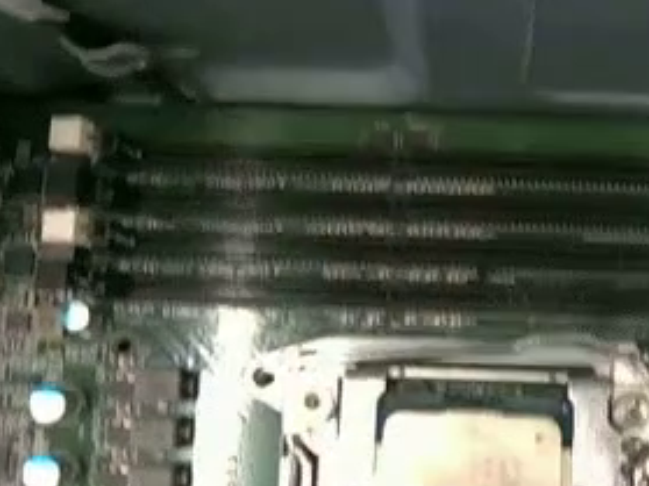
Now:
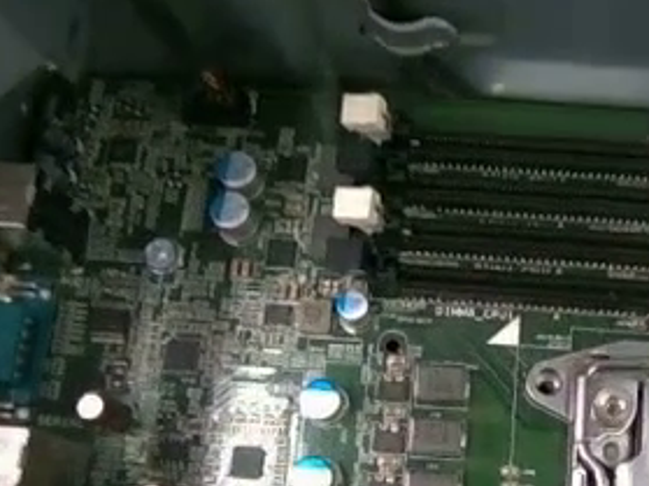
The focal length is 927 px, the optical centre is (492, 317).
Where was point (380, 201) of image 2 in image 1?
[90, 220]
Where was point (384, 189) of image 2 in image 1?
[98, 207]
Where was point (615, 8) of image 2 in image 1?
[290, 29]
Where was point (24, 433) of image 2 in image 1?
out of view
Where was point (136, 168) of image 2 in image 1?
out of view
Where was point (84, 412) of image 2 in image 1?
out of view
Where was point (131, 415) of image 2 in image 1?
out of view
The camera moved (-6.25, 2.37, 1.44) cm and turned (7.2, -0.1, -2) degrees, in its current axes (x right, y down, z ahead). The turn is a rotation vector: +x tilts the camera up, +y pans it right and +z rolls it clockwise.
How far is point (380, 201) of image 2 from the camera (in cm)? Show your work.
In image 1: (90, 220)
Lens distortion: small
With the camera's turn undone = (90, 220) rotated by (-7.2, 0.1, 2) degrees = (96, 323)
Parallax in x = 96 - 380 = -284 px
Pixels from centre = 96 - 492 = -396 px
Depth = (focal length · move right - pixels from centre · move ahead) / parallax = (927 · (-6.25) - (-396) · 1.44) / (-284) = (-5793.75 - (-570.24)) / (-284) = -5223.51 / (-284) = 18.4 cm
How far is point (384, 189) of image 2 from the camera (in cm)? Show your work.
In image 1: (98, 207)
Lens distortion: small
With the camera's turn undone = (98, 207) rotated by (-7.2, 0.1, 2) degrees = (105, 311)
Parallax in x = 105 - 384 = -279 px
Pixels from centre = 105 - 492 = -387 px
Depth = (focal length · move right - pixels from centre · move ahead) / parallax = (927 · (-6.25) - (-387) · 1.44) / (-279) = (-5793.75 - (-557.28)) / (-279) = -5236.47 / (-279) = 18.8 cm
